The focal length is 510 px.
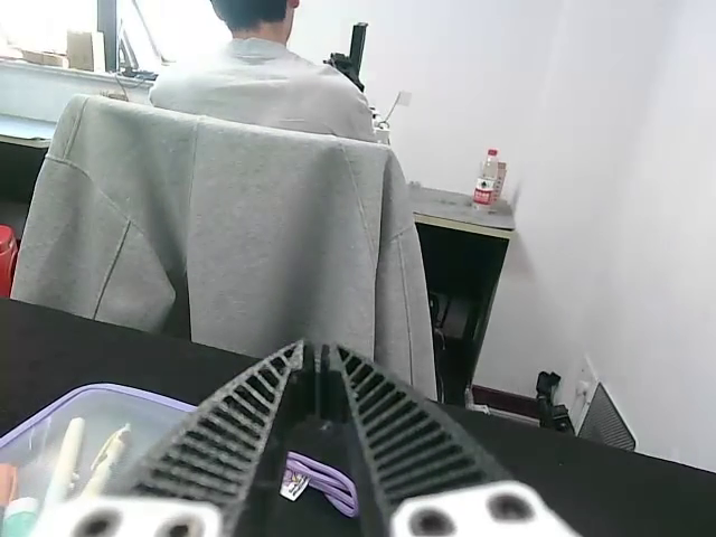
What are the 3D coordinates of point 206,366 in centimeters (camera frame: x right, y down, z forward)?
(-14.3, 10.1, 50.0)

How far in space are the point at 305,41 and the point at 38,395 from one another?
5.627 ft

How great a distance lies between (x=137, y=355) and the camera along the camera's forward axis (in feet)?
1.661

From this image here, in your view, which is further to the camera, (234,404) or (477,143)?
(477,143)

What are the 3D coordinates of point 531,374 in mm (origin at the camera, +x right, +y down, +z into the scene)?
(622, 382, 1753)

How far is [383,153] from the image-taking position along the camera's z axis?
0.657 metres

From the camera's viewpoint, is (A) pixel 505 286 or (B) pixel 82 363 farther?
(A) pixel 505 286

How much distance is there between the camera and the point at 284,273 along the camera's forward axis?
61.9 cm

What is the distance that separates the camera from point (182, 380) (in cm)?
47.3

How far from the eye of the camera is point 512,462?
41.9cm

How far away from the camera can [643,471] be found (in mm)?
428

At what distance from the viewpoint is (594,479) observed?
41.1 centimetres

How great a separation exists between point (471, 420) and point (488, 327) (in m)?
1.352

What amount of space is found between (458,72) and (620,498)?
1688 mm

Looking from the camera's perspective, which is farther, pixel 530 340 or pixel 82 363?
pixel 530 340

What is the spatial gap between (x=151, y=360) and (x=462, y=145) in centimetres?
160.1

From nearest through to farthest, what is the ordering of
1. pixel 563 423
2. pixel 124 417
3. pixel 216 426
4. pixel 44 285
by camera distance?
pixel 216 426, pixel 124 417, pixel 44 285, pixel 563 423

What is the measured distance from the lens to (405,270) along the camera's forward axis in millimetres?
688

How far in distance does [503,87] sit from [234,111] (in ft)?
4.479

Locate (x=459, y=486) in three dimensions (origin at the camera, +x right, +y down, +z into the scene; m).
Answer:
(0.018, 0.037, 0.085)

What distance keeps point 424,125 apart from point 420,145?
7.4 cm

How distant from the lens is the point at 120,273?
0.630 metres

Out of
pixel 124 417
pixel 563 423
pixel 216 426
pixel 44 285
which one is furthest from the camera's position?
pixel 563 423
